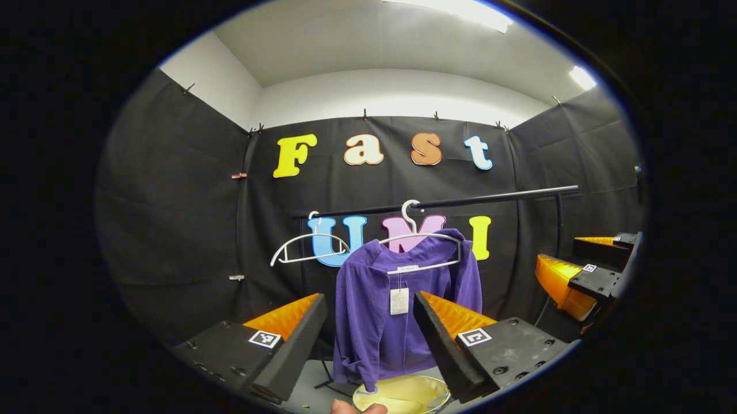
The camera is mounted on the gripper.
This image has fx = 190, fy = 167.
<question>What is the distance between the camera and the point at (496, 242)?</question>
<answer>95.7 centimetres</answer>
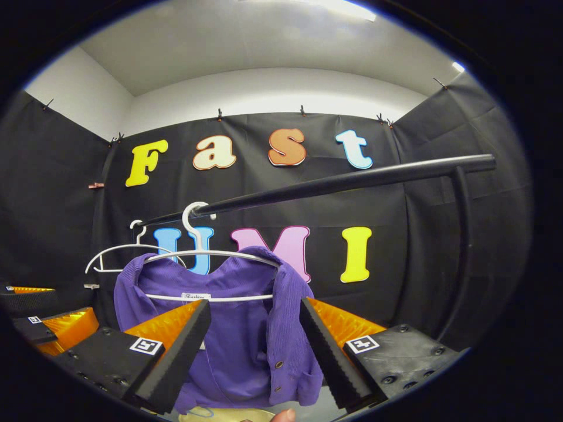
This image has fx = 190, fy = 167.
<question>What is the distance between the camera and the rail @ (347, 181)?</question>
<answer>17.2 centimetres</answer>
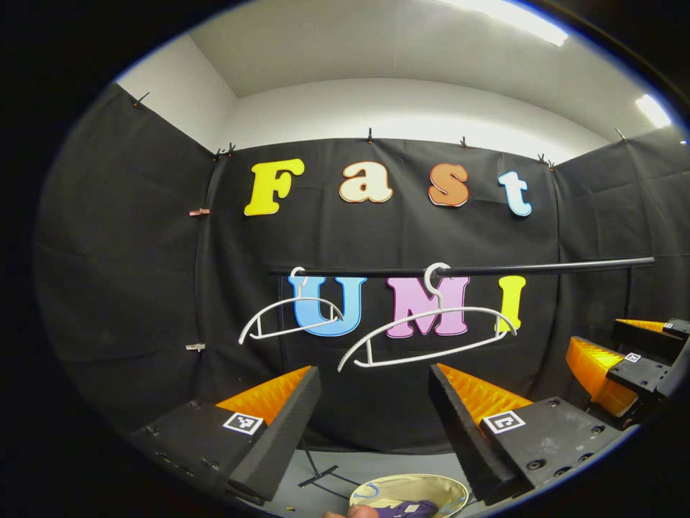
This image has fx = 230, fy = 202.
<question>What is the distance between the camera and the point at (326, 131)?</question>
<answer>120.6 centimetres</answer>
